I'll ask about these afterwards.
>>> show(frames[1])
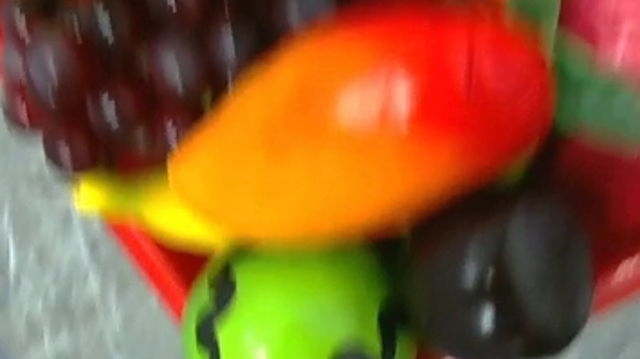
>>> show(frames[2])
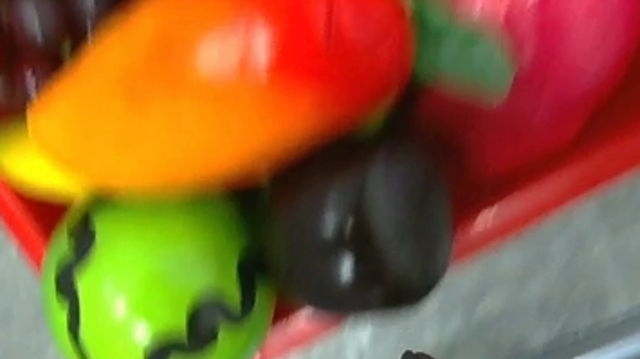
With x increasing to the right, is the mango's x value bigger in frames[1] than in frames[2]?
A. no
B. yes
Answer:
B
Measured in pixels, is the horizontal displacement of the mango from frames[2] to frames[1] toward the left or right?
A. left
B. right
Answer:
B
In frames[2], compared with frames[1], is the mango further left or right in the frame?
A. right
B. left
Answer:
B
